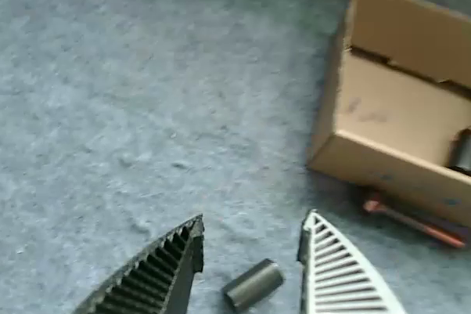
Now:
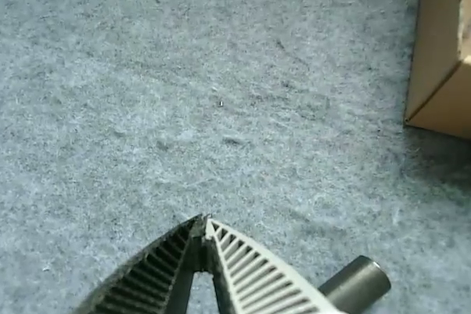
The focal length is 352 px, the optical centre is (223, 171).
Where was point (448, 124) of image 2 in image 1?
[332, 169]
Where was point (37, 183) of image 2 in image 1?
[14, 182]
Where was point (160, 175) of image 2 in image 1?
[121, 186]
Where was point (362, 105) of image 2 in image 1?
[278, 149]
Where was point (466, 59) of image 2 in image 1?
[338, 132]
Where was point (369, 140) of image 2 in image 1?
[281, 176]
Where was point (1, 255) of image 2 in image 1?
out of view
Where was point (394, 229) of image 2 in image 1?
[290, 240]
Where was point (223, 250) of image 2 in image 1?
hidden
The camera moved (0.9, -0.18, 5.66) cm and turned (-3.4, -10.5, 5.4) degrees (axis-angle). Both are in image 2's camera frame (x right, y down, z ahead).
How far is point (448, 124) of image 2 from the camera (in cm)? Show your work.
Match in image 1: (332, 169)
Lens distortion: small
Corrected for the turn = (332, 169) rotated by (3.4, 10.5, -5.4) degrees = (406, 133)
Shift in x = 406 - 448 = -42 px
Pixels from centre = 406 - 223 = 183 px
Depth = (focal length * move right - pixels from centre * move ahead) / shift = (352 * 0.9 - 183 * 5.66) / (-42) = (316.8 - 1035.78) / (-42) = -718.98 / (-42) = 17.1 cm
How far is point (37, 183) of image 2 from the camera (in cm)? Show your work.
Match in image 1: (14, 182)
Lens distortion: small
Corrected for the turn = (14, 182) rotated by (3.4, 10.5, -5.4) degrees = (94, 176)
Shift in x = 94 - 37 = 57 px
Pixels from centre = 94 - 223 = -129 px
Depth = (focal length * move right - pixels from centre * move ahead) / shift = (352 * 0.9 - (-129) * 5.66) / 57 = (316.8 - (-730.14)) / 57 = 1046.94 / 57 = 18.4 cm
